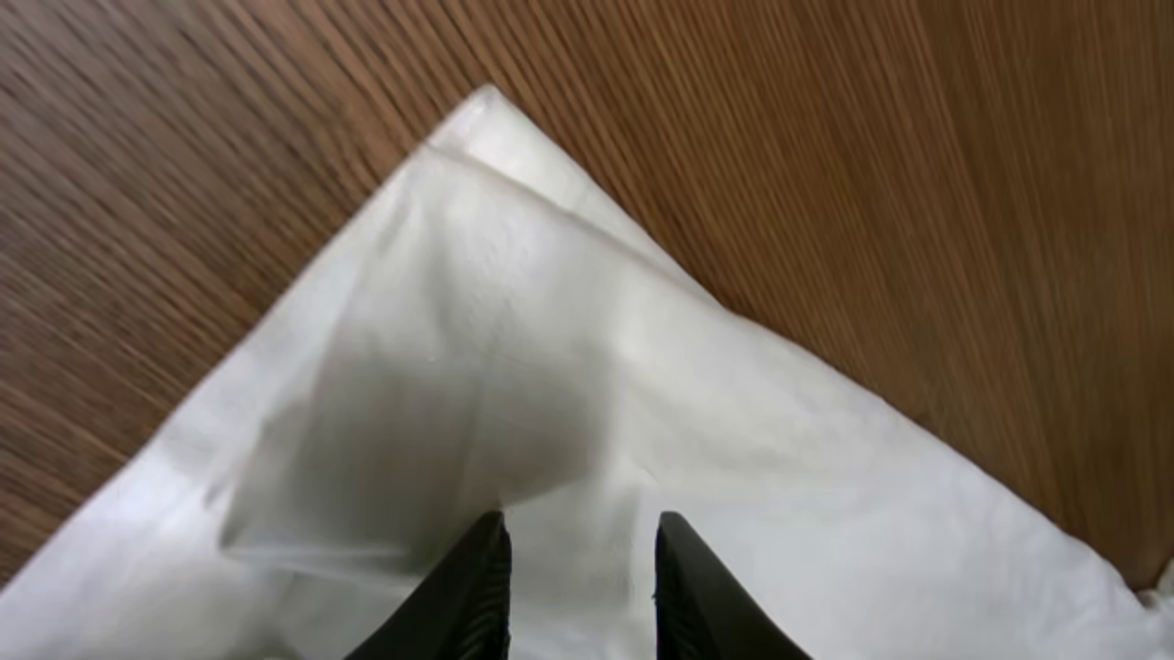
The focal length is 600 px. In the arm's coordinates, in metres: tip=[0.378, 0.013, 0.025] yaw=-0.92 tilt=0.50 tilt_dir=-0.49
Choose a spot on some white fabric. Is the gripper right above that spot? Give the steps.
White fabric: pixel (490, 363)
Where the gripper would land: (504, 446)
Error right in the picture ~ -0.002 m
Error up in the picture ~ 0.018 m
Picture right, in the arm's axes = (cos(yaw), sin(yaw)) = (cos(-0.92), sin(-0.92)) = (0.606, -0.796)
Picture up, in the arm's axes = (-sin(yaw), cos(yaw)) = (0.796, 0.606)
Move = error right * picture right + error up * picture up = -0.002 * (0.606, -0.796) + 0.018 * (0.796, 0.606) = (0.013, 0.012) m
New position = tip + move = (0.378, 0.013) + (0.013, 0.012) = (0.391, 0.025) m
Length of the move = sqrt(0.013**2 + 0.012**2) = 0.018 m
Lined up (within 0.02 m)? 0.018 < 0.02, so yes
